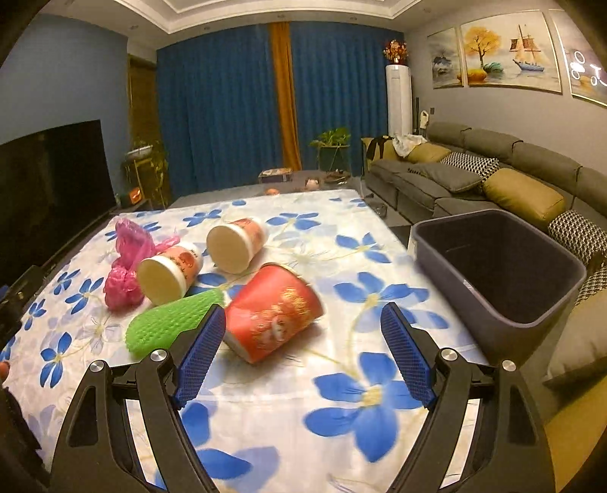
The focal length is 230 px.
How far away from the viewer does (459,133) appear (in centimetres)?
178.4

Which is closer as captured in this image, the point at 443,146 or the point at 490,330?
the point at 490,330

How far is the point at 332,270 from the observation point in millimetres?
317

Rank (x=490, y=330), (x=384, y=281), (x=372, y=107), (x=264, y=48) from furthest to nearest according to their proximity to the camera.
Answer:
(x=372, y=107), (x=264, y=48), (x=384, y=281), (x=490, y=330)

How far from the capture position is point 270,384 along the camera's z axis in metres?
0.177

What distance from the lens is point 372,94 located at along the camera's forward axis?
275.3 cm

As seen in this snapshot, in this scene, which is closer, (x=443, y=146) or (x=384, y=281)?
(x=384, y=281)

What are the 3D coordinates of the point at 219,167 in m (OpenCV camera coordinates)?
(-1.193, -1.178, 3.117)

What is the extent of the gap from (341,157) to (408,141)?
1.546 m

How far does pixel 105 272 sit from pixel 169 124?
3.362 metres

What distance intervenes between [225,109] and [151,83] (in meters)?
1.294

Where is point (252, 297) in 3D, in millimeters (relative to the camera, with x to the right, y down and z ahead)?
(-44, 43, 201)

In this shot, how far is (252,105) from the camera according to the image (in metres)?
2.739

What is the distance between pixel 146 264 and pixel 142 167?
2320 mm

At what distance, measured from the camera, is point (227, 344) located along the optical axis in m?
0.204

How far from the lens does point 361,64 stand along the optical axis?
99.08 inches

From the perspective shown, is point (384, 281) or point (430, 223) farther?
point (430, 223)

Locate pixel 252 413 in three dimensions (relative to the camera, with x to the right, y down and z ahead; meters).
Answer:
(-0.040, 0.133, 0.152)

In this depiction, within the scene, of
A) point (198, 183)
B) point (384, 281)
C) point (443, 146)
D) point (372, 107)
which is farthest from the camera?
point (198, 183)

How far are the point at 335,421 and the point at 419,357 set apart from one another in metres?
0.119

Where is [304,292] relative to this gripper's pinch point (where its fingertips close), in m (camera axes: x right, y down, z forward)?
(0.001, 0.004, 0.081)

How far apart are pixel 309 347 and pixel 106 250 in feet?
1.763

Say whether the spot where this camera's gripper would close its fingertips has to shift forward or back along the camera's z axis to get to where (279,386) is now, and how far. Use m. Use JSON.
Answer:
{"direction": "forward", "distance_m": 0.046}

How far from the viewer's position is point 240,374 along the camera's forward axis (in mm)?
186

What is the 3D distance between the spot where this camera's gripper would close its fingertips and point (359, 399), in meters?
0.102

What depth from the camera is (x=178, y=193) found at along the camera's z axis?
10.533 feet

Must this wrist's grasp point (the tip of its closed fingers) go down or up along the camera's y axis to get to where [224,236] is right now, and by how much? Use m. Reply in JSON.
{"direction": "up", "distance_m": 0.052}
